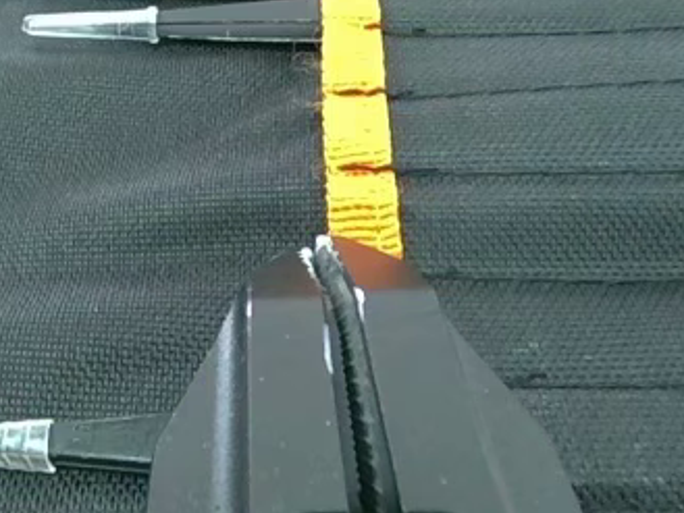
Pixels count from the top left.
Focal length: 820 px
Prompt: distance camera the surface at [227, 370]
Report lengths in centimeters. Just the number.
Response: 7.2

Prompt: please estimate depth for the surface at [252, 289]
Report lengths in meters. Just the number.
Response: 0.084

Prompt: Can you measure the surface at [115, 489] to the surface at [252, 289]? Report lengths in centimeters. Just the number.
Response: 3.3

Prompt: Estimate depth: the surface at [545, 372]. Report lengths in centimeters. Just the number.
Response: 10.4

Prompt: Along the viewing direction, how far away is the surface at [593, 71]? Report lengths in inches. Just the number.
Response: 5.2

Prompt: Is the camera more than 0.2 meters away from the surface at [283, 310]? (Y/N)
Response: N

